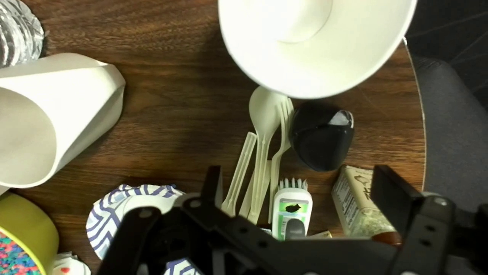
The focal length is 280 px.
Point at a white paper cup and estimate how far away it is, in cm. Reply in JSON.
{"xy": [316, 57], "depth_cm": 19.1}
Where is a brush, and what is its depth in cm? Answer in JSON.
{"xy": [292, 210], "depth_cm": 28.6}
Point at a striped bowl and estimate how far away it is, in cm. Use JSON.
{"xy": [101, 225], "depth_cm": 30.8}
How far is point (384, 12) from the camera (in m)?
0.151
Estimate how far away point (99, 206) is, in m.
0.285
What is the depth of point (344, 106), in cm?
26.2
